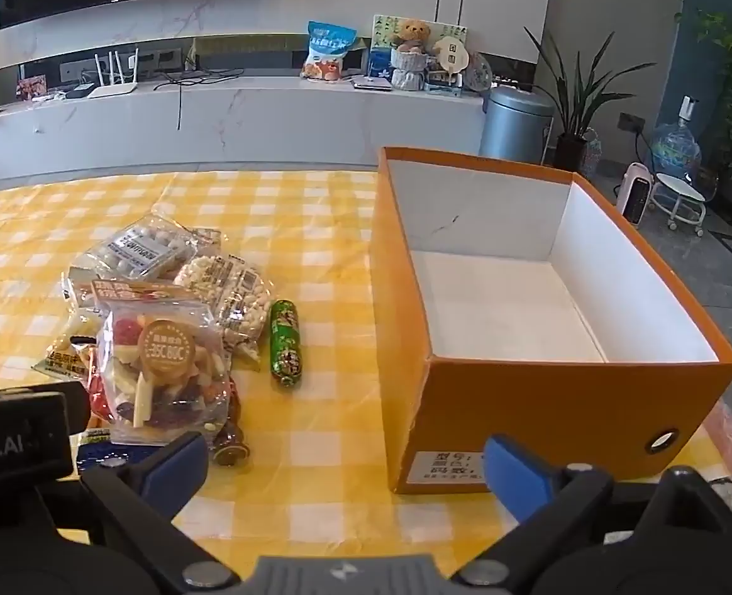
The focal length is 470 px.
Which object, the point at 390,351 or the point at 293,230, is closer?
the point at 390,351

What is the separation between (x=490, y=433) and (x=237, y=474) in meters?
0.154

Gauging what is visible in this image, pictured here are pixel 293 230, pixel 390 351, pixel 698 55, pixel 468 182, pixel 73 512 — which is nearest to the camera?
pixel 73 512

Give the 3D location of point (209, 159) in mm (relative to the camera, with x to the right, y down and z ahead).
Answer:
(-609, -548, 1722)

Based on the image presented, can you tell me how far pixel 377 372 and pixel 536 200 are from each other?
26.2cm

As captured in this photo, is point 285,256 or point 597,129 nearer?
point 285,256

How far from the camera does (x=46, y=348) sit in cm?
33.2

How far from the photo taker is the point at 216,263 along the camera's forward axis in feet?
1.203

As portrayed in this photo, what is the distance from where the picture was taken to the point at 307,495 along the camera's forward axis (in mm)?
262

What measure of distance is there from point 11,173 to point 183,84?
89.0 centimetres

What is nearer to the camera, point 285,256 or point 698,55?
point 285,256

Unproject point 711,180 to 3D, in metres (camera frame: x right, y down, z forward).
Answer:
(1.622, -0.574, 1.721)

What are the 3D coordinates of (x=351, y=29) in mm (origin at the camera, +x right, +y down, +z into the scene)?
(-50, -1086, 1688)

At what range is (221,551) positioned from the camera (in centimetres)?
22.4

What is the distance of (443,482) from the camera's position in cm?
26.1

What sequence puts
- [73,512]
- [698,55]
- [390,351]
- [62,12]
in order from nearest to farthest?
[73,512] < [390,351] < [62,12] < [698,55]

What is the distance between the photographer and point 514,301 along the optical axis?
1.475 ft

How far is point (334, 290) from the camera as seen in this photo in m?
0.434

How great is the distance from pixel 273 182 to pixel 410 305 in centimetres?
42.9

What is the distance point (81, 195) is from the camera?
56.6 cm

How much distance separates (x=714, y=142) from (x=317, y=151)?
2.160 meters

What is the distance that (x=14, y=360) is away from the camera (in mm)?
315

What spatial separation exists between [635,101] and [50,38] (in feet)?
9.144
